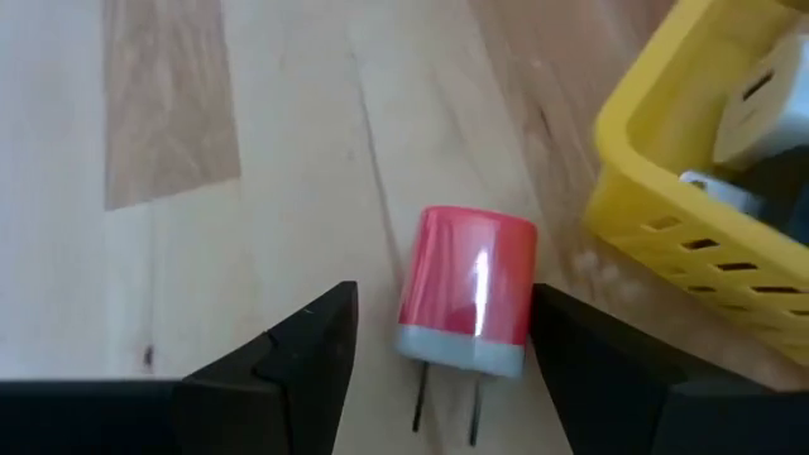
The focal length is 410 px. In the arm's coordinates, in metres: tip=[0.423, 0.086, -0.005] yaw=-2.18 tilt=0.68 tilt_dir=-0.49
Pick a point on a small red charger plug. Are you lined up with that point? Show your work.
Small red charger plug: pixel (468, 291)
Spot straight below the gripper: (445, 300)
Error right in the image ≈ 0.005 m
Error up in the image ≈ -0.002 m
Image right, in the arm's axes = (cos(yaw), sin(yaw)) = (cos(-2.18), sin(-2.18)) = (-0.572, -0.820)
Image up, in the arm's axes = (-sin(yaw), cos(yaw)) = (0.820, -0.572)
Move = error right × image right + error up × image up = 0.005 × (-0.572, -0.820) + (-0.002) × (0.820, -0.572) = (-0.004, -0.003) m
Goal = tip + move = (0.423, 0.086) + (-0.004, -0.003) = (0.419, 0.083) m
Length of the move = √((-0.004)² + (-0.003)²) = 0.005 m
Lined up (within 0.02 m)? 0.005 < 0.02, so yes
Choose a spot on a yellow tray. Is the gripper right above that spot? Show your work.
Yellow tray: pixel (684, 190)
Spot straight below the gripper: (445, 300)
Error right in the image ≈ 0.038 m
Error up in the image ≈ 0.009 m
Image right, in the arm's axes = (cos(yaw), sin(yaw)) = (cos(-2.18), sin(-2.18)) = (-0.572, -0.820)
Image up, in the arm's axes = (-sin(yaw), cos(yaw)) = (0.820, -0.572)
Move = error right × image right + error up × image up = 0.038 × (-0.572, -0.820) + 0.009 × (0.820, -0.572) = (-0.014, -0.036) m
Goal = tip + move = (0.423, 0.086) + (-0.014, -0.036) = (0.409, 0.050) m
Length of the move = √((-0.014)² + (-0.036)²) = 0.039 m
Lined up (within 0.02 m)? 0.039 ≥ 0.02, so no
